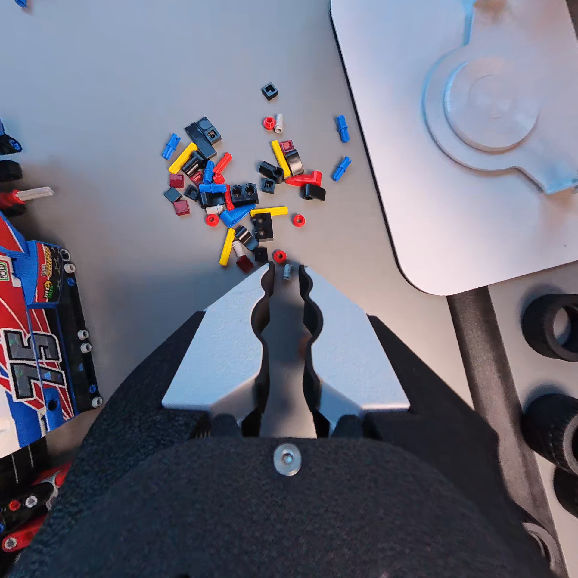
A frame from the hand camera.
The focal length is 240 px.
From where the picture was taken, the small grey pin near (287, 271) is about 15.1 cm away.
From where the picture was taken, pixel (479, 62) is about 15.7 cm away.
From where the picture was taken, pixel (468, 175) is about 16.2 cm away.
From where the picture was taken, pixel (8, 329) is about 11.3 cm away.
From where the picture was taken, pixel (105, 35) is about 15.4 cm away.
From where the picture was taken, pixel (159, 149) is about 15.3 cm away.
